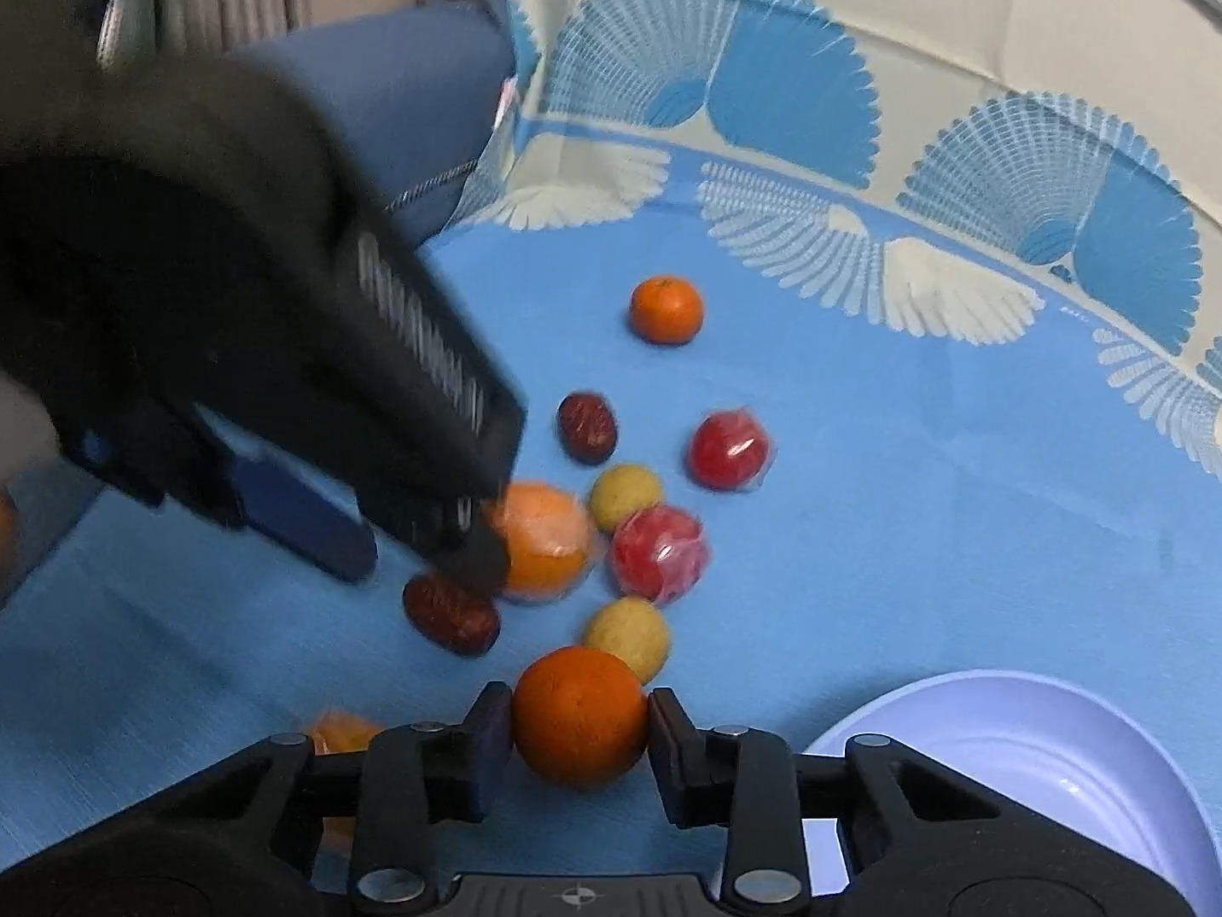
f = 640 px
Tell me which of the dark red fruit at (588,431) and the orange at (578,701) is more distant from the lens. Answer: dark red fruit
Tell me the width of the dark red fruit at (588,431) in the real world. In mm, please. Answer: 24
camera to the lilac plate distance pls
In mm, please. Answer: 163
